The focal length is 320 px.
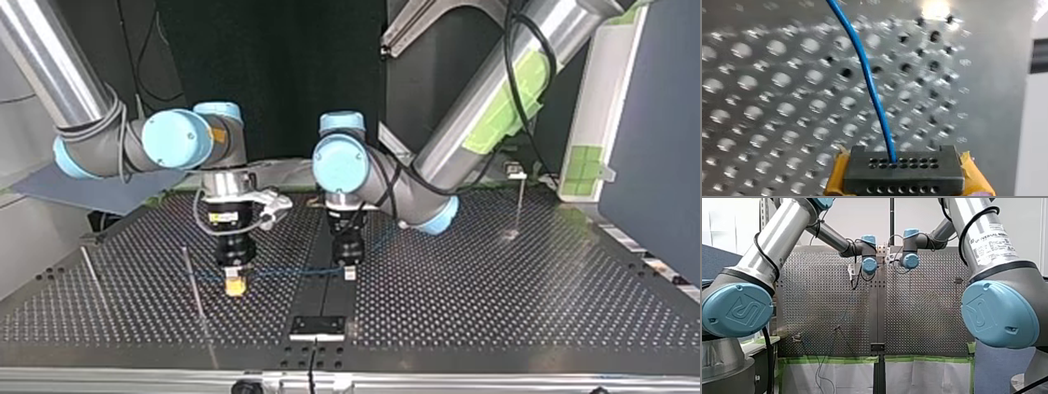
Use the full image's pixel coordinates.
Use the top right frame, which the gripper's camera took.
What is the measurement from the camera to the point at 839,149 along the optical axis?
0.752ft

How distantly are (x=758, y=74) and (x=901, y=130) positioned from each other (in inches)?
4.00

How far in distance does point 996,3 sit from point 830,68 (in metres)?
0.12

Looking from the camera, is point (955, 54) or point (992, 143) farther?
point (992, 143)

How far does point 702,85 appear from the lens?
20.6 cm

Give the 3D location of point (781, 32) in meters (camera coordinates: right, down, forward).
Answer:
(-0.056, -0.039, 0.203)

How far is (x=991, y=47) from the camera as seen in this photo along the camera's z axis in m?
0.22

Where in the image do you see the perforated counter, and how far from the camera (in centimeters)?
[748,88], 21.0 centimeters

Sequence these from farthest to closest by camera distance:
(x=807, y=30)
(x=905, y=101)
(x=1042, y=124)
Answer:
(x=1042, y=124) > (x=905, y=101) > (x=807, y=30)

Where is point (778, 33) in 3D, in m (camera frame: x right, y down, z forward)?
(-0.058, -0.038, 0.203)

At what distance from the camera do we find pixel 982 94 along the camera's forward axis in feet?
0.76

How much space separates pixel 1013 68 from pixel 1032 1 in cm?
4.6

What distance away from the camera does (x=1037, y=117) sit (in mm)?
278

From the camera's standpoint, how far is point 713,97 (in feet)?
0.68

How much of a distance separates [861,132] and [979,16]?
11.2 centimetres

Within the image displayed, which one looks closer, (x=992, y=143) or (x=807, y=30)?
(x=807, y=30)

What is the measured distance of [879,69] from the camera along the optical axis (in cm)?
21.7

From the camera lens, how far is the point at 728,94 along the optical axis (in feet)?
0.69

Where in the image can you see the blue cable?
[864,66]
